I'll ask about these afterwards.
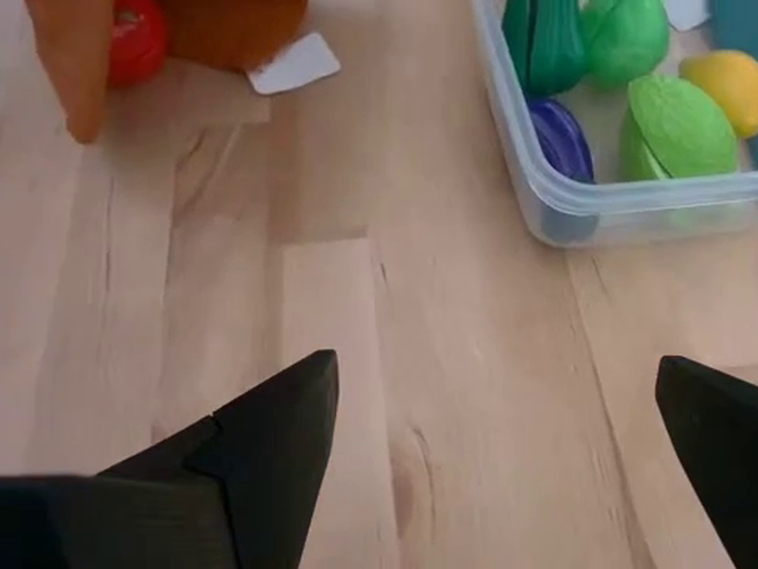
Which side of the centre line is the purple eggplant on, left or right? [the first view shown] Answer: Right.
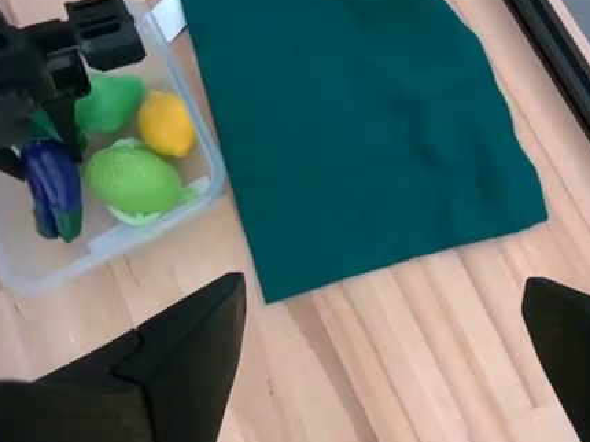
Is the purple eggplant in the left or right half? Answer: Left.
